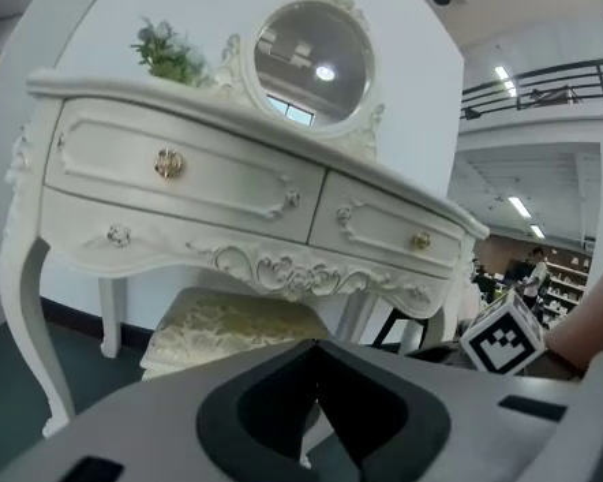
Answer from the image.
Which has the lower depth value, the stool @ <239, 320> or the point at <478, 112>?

stool @ <239, 320>

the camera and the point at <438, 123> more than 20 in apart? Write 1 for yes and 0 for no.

1

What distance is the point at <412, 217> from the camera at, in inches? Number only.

13.2

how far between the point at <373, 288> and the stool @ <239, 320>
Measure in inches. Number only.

10.0

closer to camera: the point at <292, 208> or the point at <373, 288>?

point at <292, 208>

